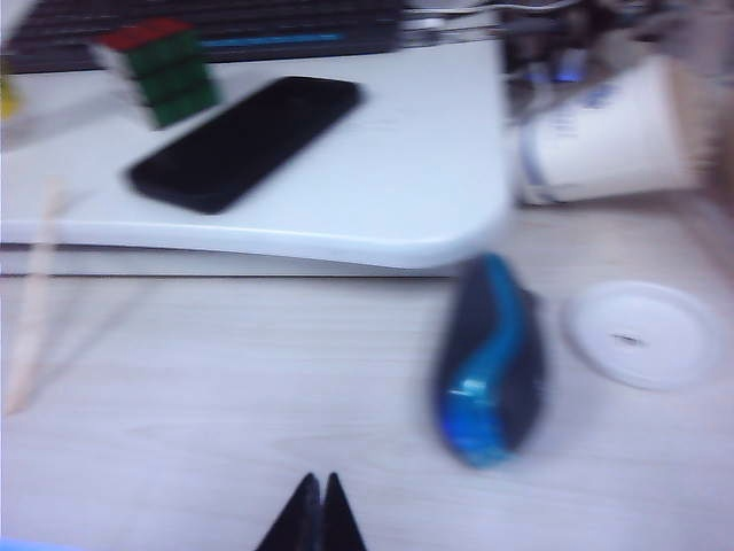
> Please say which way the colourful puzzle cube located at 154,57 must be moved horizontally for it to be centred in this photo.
right
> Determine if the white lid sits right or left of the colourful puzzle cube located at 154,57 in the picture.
right
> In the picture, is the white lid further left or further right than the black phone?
right
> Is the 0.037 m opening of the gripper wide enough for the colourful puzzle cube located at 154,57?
no
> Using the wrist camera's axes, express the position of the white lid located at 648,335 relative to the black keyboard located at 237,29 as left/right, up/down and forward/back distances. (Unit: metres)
0.260 to the right, 0.254 down and 0.219 back
